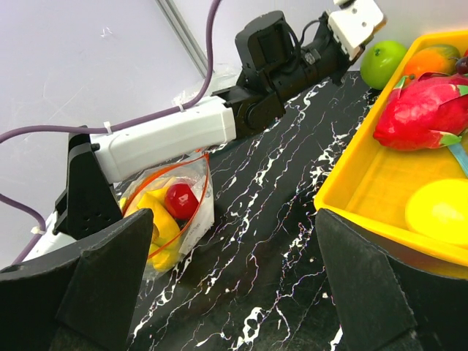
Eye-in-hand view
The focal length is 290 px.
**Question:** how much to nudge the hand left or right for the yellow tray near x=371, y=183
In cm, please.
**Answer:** 19.4 cm right

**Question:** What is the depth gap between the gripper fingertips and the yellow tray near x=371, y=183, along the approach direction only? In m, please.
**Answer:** approx. 0.175 m

